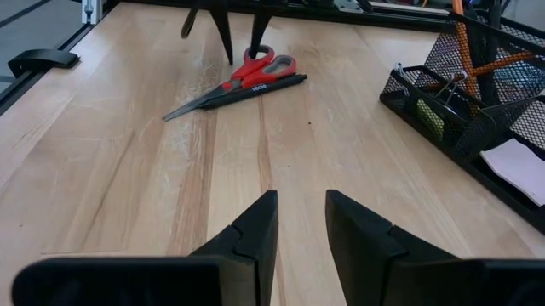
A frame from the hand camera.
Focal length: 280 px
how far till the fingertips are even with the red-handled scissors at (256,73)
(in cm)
23.4 cm.
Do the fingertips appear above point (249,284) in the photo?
Yes.
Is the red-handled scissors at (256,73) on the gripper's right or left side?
Left.
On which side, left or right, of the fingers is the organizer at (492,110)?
Right.
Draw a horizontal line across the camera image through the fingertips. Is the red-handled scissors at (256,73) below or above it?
Above.
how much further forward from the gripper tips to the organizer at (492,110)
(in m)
0.145 m.
